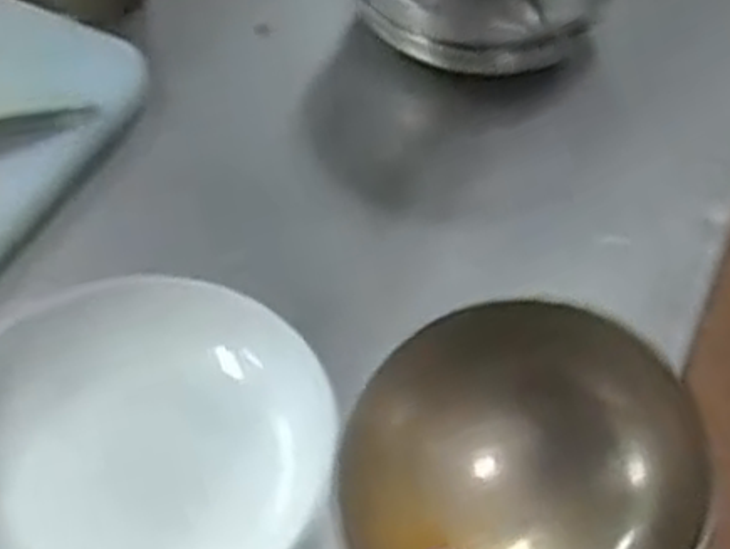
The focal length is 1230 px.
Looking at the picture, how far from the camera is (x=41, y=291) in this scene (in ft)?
2.600

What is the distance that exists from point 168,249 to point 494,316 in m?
0.391

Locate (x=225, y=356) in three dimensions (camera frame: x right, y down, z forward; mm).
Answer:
(-79, 46, 697)

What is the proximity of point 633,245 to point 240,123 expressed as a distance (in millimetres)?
297

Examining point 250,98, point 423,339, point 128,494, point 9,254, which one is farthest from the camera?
point 250,98

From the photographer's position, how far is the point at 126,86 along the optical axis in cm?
88.6

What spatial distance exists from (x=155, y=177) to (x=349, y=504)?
1.454 ft

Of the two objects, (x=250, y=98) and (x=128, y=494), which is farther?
(x=250, y=98)

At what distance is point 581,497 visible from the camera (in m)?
0.480

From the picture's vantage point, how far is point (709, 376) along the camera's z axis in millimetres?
1837

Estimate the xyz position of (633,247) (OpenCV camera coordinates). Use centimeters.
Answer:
(18.8, -1.9, 85.0)

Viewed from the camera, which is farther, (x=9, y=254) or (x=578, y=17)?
(x=578, y=17)

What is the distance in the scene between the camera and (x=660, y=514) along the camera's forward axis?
479mm

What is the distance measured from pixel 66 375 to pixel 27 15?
11.95 inches

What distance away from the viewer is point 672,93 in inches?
37.47

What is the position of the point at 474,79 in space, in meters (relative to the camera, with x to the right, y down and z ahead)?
(0.086, -0.153, 0.960)

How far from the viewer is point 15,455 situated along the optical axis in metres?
0.694

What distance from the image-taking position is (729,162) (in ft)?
2.938

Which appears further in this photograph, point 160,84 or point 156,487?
point 160,84

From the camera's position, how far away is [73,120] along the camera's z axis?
0.850 metres

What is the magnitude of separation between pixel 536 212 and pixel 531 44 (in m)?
0.158

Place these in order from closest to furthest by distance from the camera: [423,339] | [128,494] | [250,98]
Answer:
[423,339], [128,494], [250,98]

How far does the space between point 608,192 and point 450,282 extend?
0.137 metres
